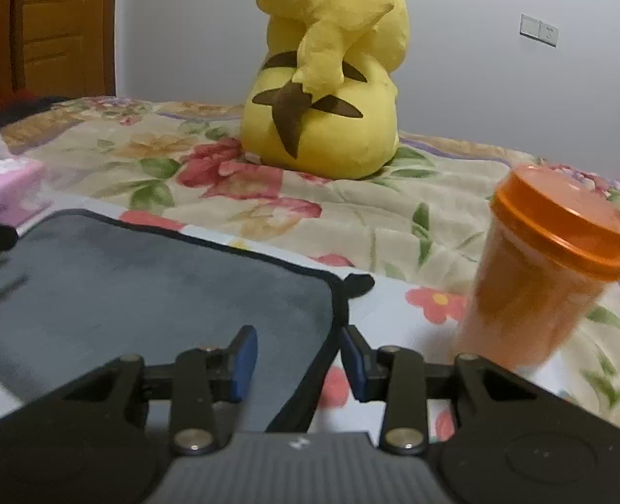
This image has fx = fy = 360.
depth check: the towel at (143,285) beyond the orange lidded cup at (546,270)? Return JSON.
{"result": true}
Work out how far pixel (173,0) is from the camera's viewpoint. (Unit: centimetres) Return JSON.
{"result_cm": 126.0}
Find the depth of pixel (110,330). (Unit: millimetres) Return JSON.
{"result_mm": 185}
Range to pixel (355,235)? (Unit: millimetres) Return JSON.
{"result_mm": 368}
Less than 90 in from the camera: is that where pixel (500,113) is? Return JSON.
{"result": true}
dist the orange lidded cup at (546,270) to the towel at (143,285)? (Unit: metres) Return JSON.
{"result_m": 0.238}
